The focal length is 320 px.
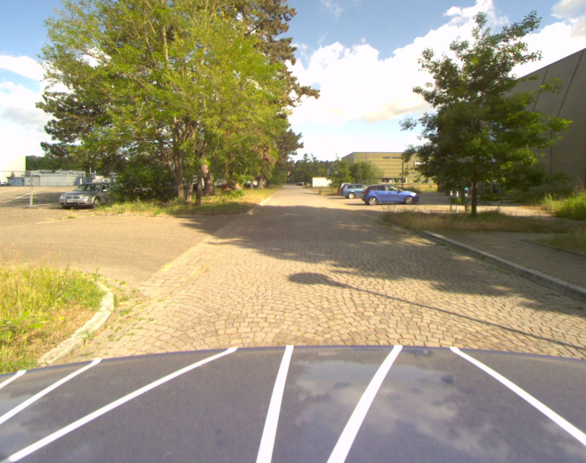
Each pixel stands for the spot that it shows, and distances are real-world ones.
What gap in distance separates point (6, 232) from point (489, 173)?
16.8m

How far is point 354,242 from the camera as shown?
29.6ft

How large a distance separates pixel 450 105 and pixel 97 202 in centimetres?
1749

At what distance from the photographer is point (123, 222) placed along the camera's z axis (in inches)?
513

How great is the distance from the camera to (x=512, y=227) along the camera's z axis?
9.88 m

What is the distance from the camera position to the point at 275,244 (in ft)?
28.5

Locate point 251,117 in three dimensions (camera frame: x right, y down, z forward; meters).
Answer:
(-1.98, -5.33, 14.46)

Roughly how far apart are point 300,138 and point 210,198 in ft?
87.2

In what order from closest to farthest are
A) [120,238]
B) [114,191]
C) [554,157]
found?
[120,238] < [114,191] < [554,157]

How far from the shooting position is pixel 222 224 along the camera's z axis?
1286cm

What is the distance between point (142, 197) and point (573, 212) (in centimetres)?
2003

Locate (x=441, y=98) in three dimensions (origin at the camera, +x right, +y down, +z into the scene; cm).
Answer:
(585, -524, 1208)

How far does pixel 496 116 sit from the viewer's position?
34.2 feet

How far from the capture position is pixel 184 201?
16766 mm

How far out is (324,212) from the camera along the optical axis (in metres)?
17.7

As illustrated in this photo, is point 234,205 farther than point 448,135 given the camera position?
Yes

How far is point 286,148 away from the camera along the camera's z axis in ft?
153

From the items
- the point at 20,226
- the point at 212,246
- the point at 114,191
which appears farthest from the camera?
the point at 114,191

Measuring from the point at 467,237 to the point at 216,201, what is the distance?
15986 mm

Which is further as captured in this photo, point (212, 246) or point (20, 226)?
point (20, 226)

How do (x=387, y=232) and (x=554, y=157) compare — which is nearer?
(x=387, y=232)

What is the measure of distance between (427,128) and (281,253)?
750 cm

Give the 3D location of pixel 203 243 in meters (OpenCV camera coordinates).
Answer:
(-2.52, 0.31, 9.05)
